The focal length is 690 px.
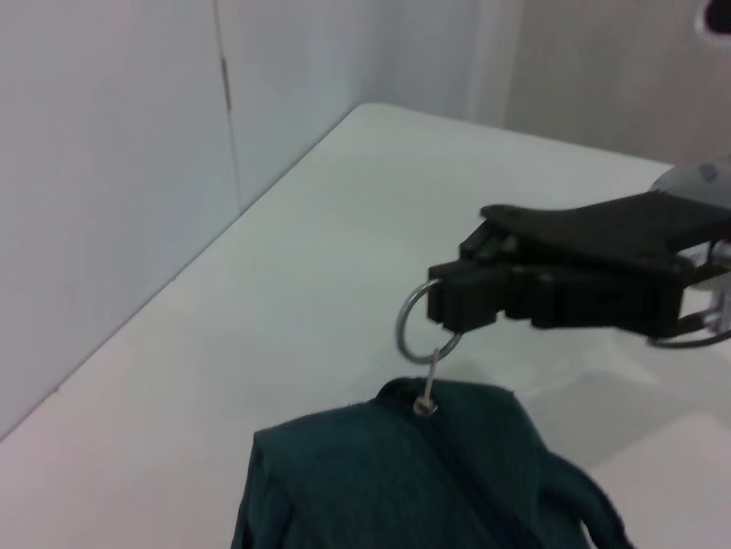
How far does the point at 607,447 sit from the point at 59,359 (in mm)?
356

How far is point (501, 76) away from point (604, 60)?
0.192 metres

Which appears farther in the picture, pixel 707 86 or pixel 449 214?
pixel 707 86

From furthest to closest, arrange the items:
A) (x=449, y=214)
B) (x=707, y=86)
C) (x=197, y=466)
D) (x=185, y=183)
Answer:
(x=707, y=86) → (x=449, y=214) → (x=185, y=183) → (x=197, y=466)

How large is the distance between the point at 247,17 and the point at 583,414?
0.372 m

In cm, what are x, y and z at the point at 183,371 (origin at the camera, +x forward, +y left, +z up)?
(48.3, 12.1, -6.5)

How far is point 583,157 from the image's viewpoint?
2.373 ft

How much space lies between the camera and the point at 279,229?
1.996 feet

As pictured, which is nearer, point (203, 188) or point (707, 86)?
point (203, 188)

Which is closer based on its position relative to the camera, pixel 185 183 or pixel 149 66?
pixel 149 66

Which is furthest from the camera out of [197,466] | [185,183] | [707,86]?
[707,86]

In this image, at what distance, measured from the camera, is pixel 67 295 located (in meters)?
0.447

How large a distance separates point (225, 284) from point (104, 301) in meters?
0.099

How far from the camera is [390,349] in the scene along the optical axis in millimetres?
503

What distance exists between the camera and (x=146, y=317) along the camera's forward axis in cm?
52.0

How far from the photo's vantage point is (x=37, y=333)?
43.3cm

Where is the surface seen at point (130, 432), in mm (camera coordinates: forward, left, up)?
(442, 143, -98)

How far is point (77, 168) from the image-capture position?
41.6cm

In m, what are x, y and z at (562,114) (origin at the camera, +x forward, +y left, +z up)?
(1.363, -0.397, 0.317)

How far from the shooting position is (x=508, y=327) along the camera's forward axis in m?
0.524

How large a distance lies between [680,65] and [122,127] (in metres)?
1.083

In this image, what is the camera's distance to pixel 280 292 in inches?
21.53

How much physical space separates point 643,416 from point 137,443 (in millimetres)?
325
